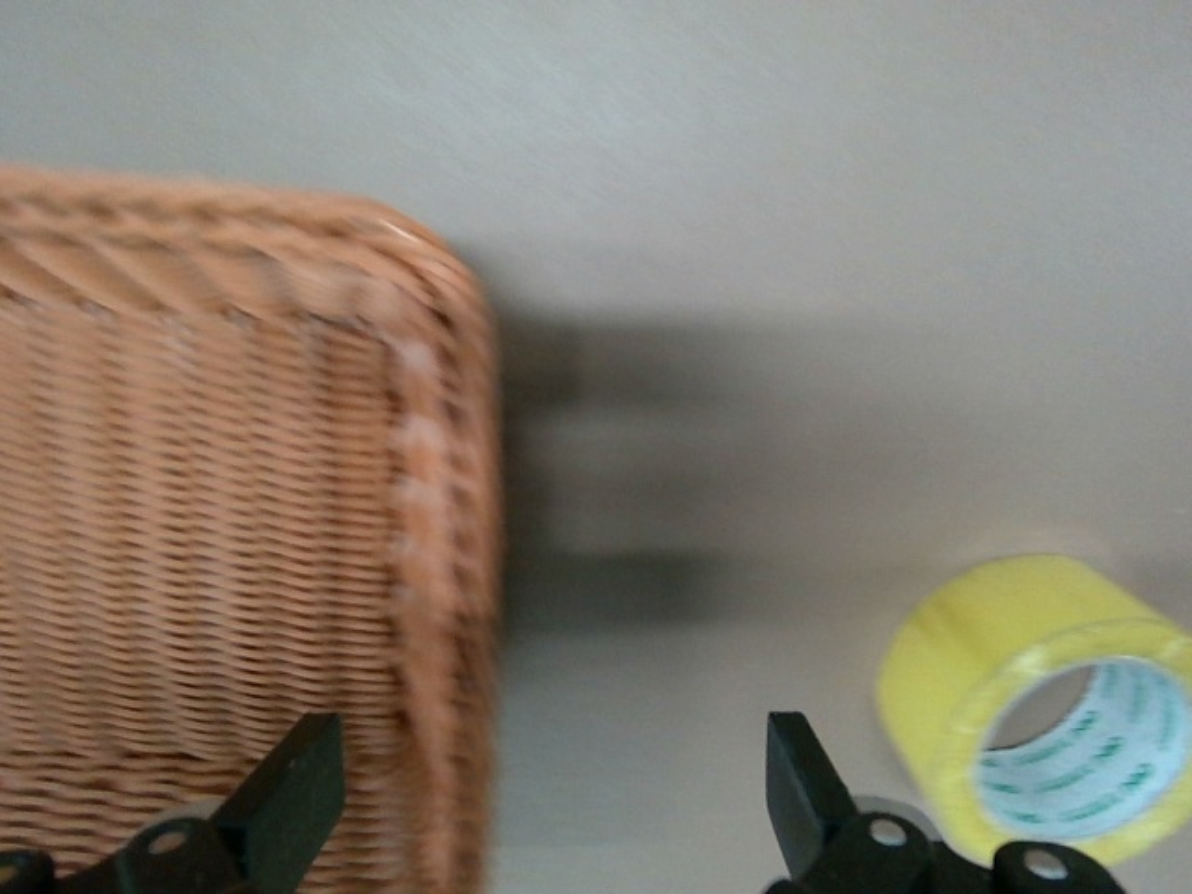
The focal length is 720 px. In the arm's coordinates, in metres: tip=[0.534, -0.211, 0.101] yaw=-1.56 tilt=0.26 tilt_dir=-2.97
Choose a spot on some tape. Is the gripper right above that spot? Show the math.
Tape: pixel (1099, 783)
Where the gripper would land: (559, 530)
Offset right in the image ≈ 0.214 m
Offset up in the image ≈ -0.113 m
Image right, in the arm's axes = (cos(yaw), sin(yaw)) = (cos(-1.56), sin(-1.56)) = (0.011, -1.000)
Image up, in the arm's axes = (-sin(yaw), cos(yaw)) = (1.000, 0.011)
Move = offset right × image right + offset up × image up = 0.214 × (0.011, -1.000) + (-0.113) × (1.000, 0.011) = (-0.111, -0.215) m
Goal = tip + move = (0.534, -0.211) + (-0.111, -0.215) = (0.423, -0.426) m
Distance to move = √((-0.111)² + (-0.215)²) = 0.242 m
Lined up (within 0.02 m)? 0.242 ≥ 0.02, so no
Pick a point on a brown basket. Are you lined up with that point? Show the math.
Brown basket: pixel (250, 513)
Where the gripper would land: (559, 530)
Offset right in the image ≈ -0.105 m
Offset up in the image ≈ 0.014 m
Image right, in the arm's axes = (cos(yaw), sin(yaw)) = (cos(-1.56), sin(-1.56)) = (0.011, -1.000)
Image up, in the arm's axes = (-sin(yaw), cos(yaw)) = (1.000, 0.011)
Move = offset right × image right + offset up × image up = -0.105 × (0.011, -1.000) + 0.014 × (1.000, 0.011) = (0.013, 0.105) m
Goal = tip + move = (0.534, -0.211) + (0.013, 0.105) = (0.547, -0.106) m
Distance to move = √(0.013² + 0.105²) = 0.106 m
Lined up (within 0.02 m)? 0.106 ≥ 0.02, so no
